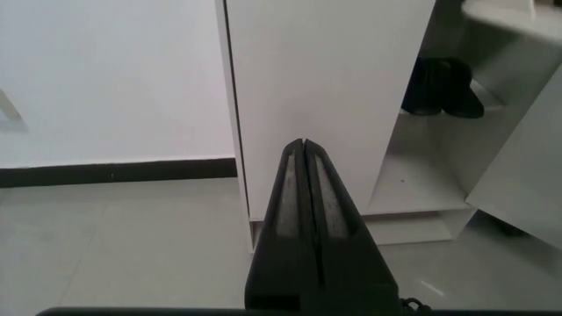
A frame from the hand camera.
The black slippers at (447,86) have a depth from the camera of 596 millimetres.
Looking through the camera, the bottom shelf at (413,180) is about 742 millimetres away.
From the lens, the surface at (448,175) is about 753 millimetres away.
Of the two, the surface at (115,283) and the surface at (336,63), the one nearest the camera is the surface at (336,63).
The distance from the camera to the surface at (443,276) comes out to 726 millimetres.
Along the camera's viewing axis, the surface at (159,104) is 757 millimetres out.
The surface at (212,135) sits 836 millimetres from the camera.
